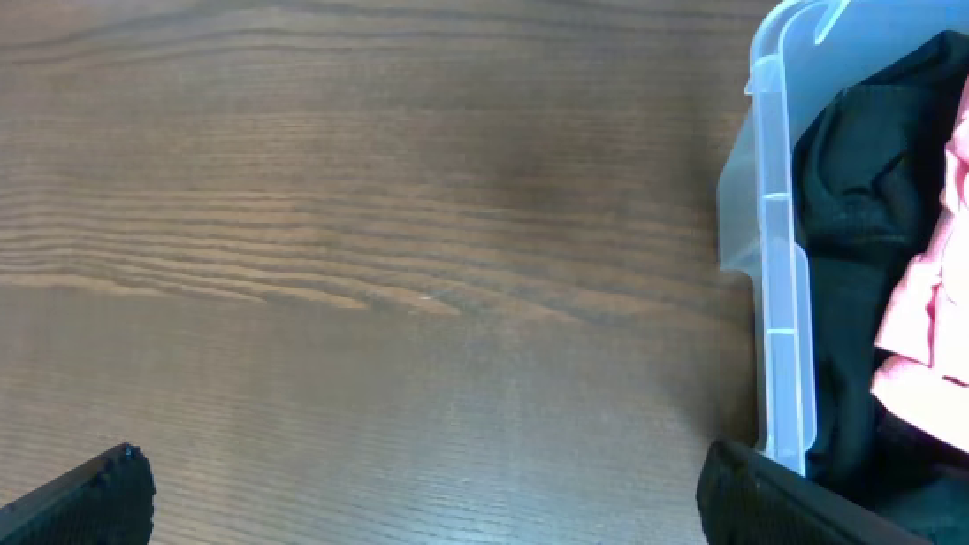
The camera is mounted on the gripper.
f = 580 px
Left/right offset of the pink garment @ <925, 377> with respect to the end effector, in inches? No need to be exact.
8 in right.

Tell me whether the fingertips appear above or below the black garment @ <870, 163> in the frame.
Below.

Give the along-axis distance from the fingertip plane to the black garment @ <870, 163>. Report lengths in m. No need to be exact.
About 0.18 m.

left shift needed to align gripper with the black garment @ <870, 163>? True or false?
False.

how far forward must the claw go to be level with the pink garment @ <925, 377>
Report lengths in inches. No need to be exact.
About 5 in.

